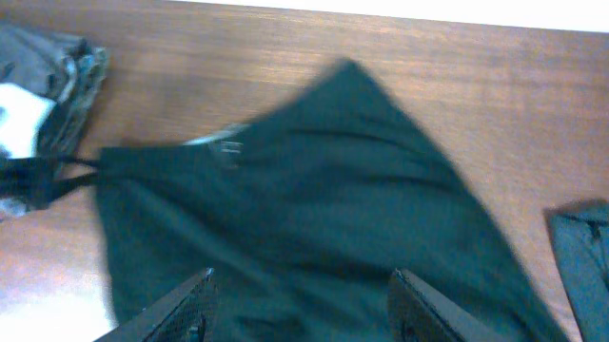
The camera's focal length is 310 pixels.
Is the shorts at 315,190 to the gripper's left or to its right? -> right
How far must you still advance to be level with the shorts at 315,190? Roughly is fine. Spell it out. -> thirty-one centimetres
